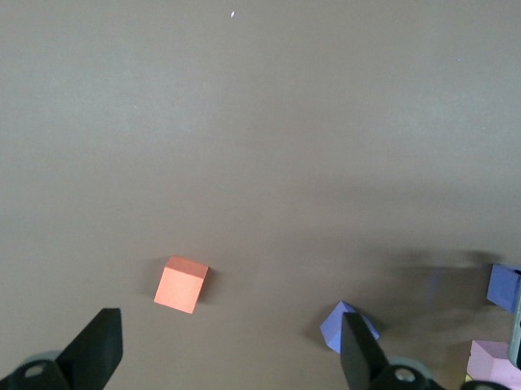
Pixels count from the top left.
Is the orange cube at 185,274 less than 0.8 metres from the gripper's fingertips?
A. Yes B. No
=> A. Yes
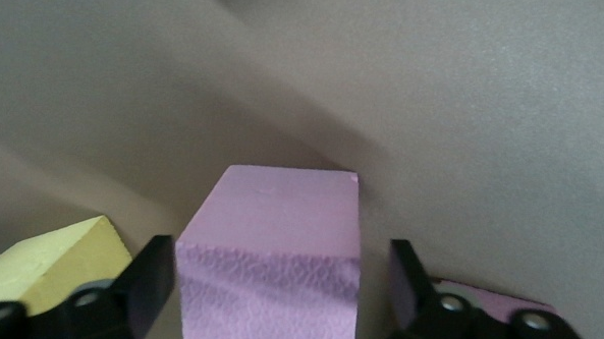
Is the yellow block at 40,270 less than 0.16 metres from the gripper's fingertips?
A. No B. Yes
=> B. Yes
